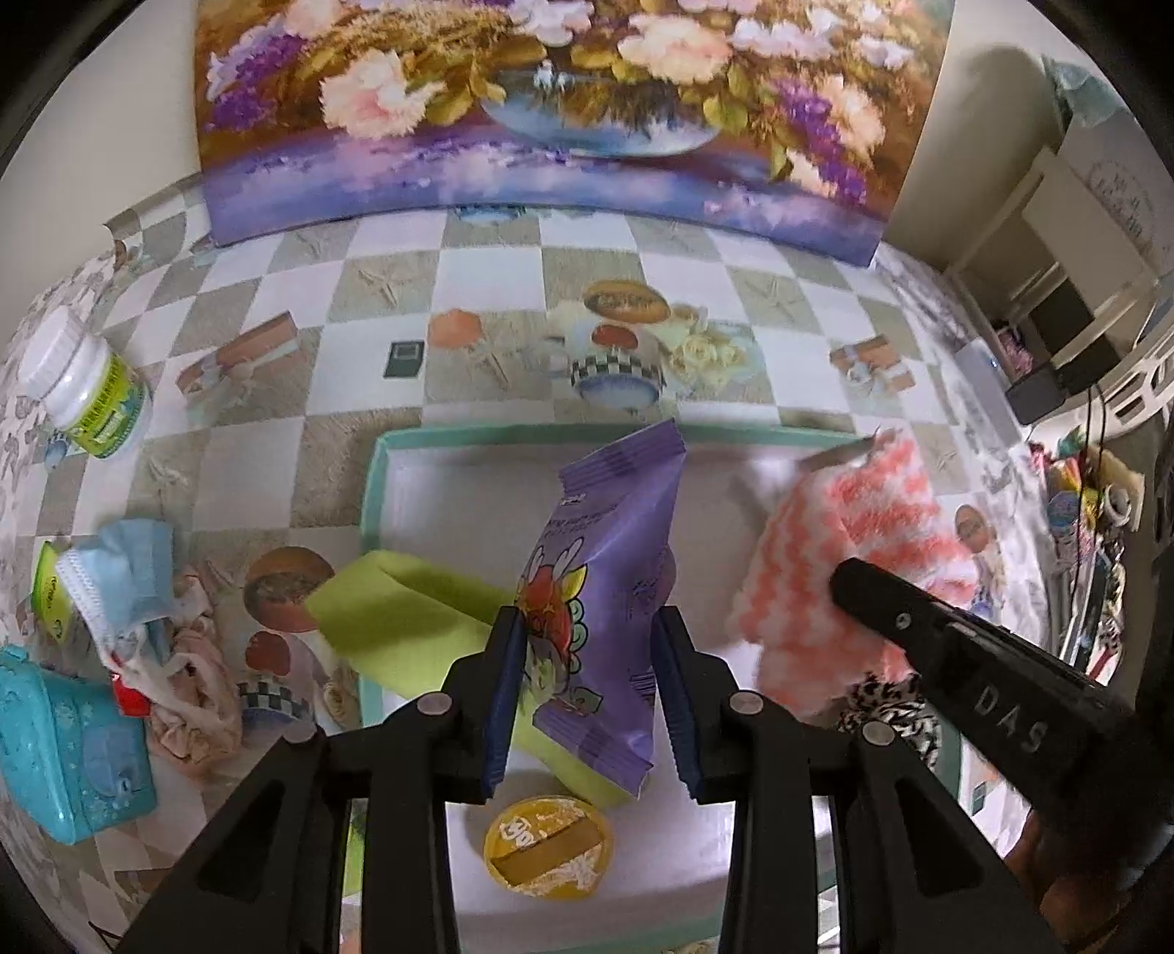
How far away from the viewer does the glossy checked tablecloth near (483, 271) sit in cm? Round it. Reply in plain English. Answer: That's 25 cm.
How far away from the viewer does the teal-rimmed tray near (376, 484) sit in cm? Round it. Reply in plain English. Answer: That's 17 cm.
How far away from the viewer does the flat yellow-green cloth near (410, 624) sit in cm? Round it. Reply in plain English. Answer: That's 14 cm.
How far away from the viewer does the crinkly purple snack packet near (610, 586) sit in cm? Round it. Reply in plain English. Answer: That's 11 cm.
